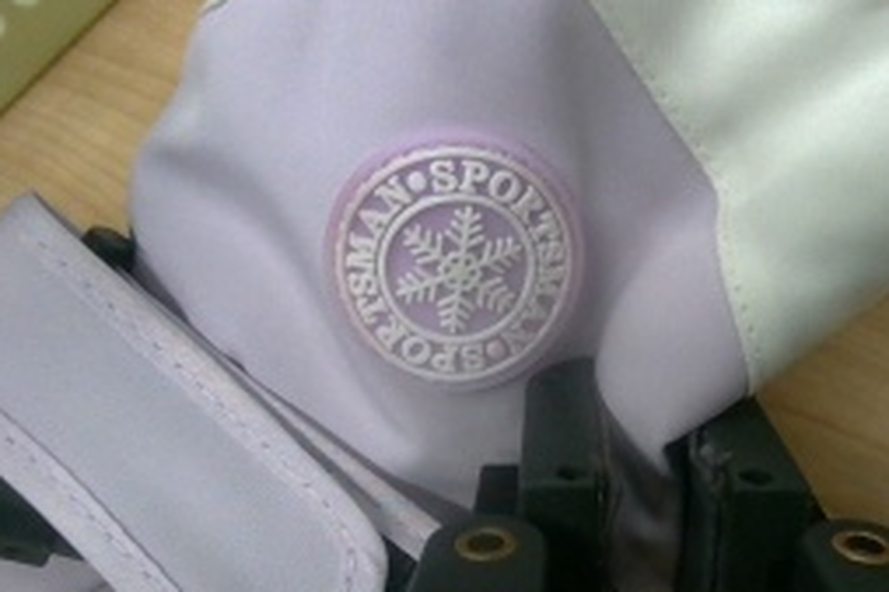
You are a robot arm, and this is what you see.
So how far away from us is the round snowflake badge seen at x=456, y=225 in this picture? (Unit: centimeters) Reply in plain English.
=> The round snowflake badge seen at x=456, y=225 appears at a camera distance of 8 centimeters.
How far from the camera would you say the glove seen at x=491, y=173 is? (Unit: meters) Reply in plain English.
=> The glove seen at x=491, y=173 is at a depth of 0.08 meters.
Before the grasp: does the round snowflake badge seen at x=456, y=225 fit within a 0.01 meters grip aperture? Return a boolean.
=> false
